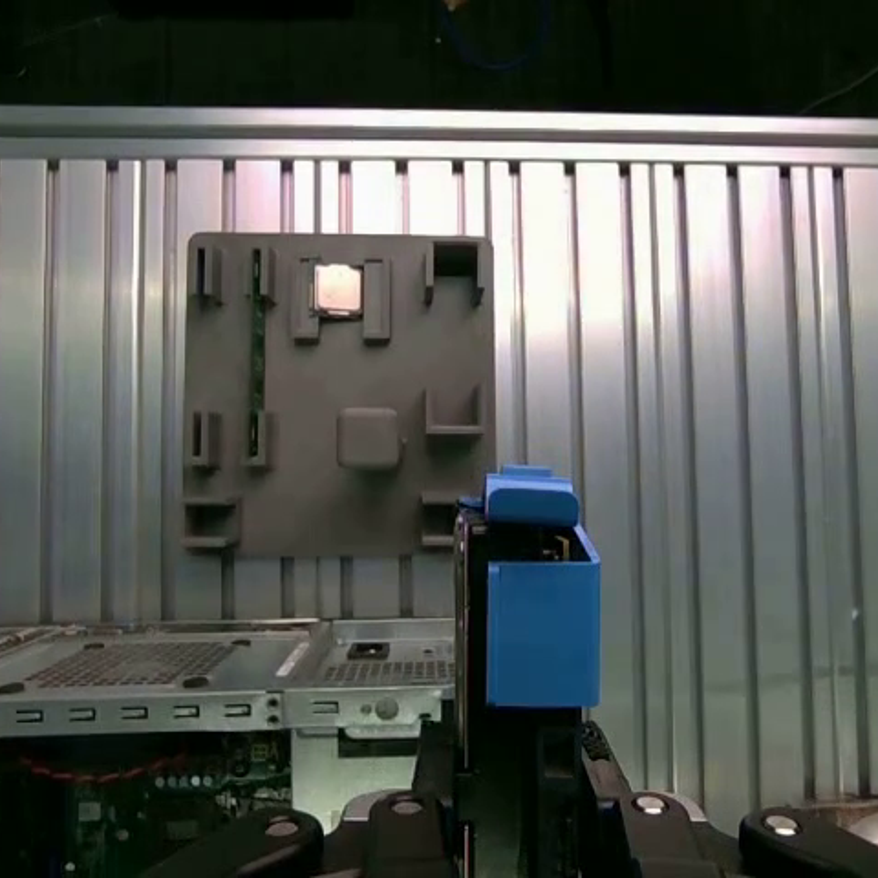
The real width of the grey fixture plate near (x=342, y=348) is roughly 0.204 meters.
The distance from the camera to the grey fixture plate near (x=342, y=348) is 0.486 meters.
